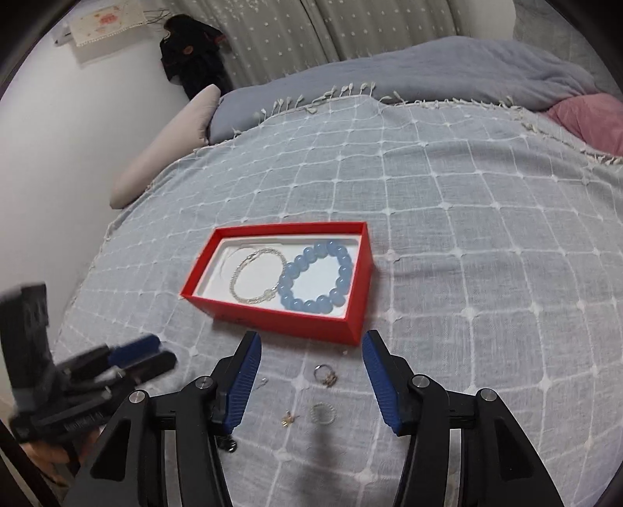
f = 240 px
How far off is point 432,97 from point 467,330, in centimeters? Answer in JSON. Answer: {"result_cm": 58.3}
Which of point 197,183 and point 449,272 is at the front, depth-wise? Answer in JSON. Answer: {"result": "point 449,272"}
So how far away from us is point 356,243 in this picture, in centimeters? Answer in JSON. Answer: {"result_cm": 20.6}
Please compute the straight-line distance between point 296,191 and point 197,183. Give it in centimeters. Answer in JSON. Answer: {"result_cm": 35.3}
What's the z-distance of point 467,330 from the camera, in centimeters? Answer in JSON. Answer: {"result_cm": 16.8}
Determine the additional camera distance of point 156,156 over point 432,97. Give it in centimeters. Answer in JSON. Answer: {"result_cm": 28.4}
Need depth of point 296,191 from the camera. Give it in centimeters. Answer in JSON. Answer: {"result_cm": 35.5}
